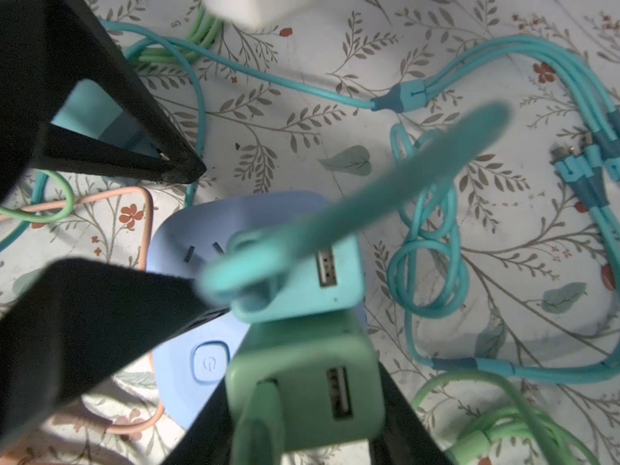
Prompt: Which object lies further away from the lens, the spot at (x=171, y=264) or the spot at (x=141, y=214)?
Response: the spot at (x=141, y=214)

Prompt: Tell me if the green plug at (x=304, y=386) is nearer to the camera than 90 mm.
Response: yes

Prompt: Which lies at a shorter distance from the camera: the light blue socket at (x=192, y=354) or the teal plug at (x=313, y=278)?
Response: the teal plug

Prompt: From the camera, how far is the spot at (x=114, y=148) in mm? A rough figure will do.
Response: 116 mm

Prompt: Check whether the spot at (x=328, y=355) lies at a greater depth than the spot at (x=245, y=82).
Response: no

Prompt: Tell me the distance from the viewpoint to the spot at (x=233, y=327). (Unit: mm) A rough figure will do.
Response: 118 mm

